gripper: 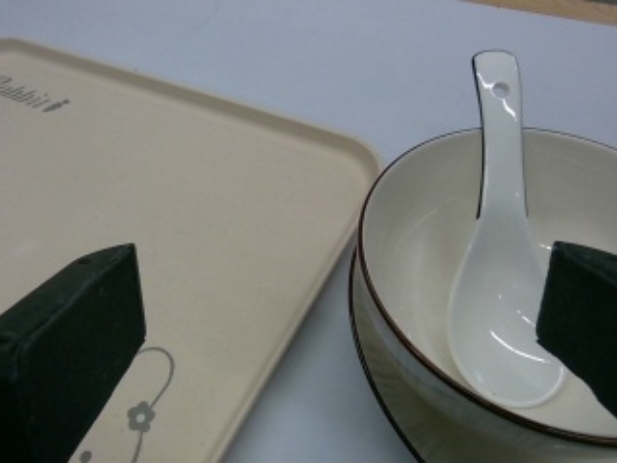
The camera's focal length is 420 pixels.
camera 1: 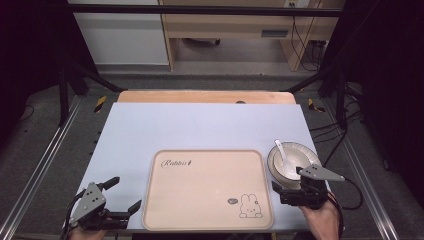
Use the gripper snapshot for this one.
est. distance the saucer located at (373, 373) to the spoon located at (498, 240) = 0.070 m
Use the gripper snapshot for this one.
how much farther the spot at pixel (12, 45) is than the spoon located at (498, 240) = 0.197 m
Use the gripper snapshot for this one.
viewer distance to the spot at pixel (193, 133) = 0.280 m
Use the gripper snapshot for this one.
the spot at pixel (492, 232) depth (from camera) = 0.161 m
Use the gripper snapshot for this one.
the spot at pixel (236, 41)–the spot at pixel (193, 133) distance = 0.126 m
